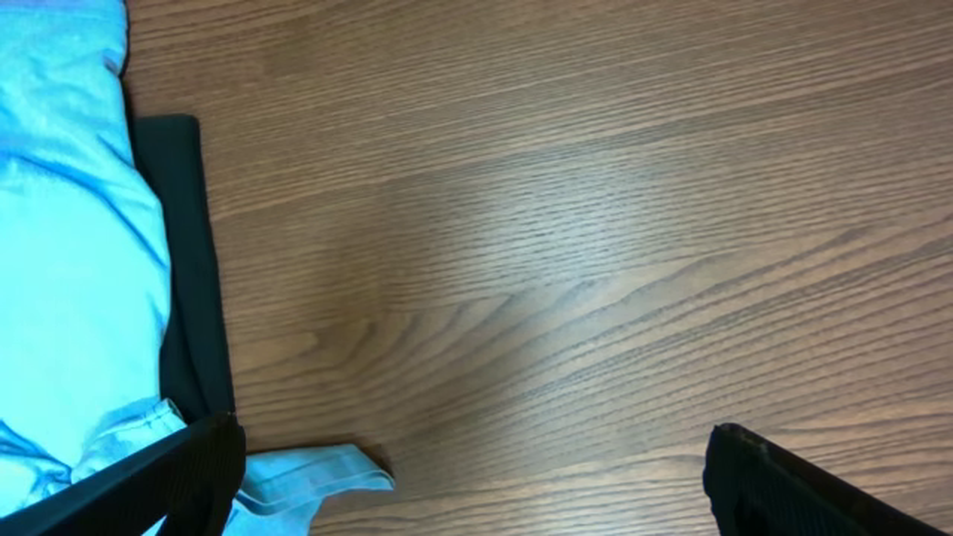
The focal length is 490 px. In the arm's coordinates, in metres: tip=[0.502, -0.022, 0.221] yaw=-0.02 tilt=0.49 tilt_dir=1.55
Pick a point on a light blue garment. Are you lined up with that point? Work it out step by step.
Light blue garment: at (84, 252)
Spot straight below the gripper: (476, 330)
Gap right in the image ≈ -0.248 m
Gap up in the image ≈ 0.049 m
Image right, in the arm's axes = (cos(yaw), sin(yaw)) = (cos(-0.02), sin(-0.02)) = (1.000, -0.020)
Image up, in the arm's axes = (-sin(yaw), cos(yaw)) = (0.020, 1.000)
Move = gap right × image right + gap up × image up = -0.248 × (1.000, -0.020) + 0.049 × (0.020, 1.000) = (-0.247, 0.054) m
Goal = tip + move = (0.502, -0.022) + (-0.247, 0.054) = (0.255, 0.032) m
Length of the move = √((-0.247)² + 0.054²) = 0.253 m
Lined up (within 0.02 m)? 0.253 ≥ 0.02, so no
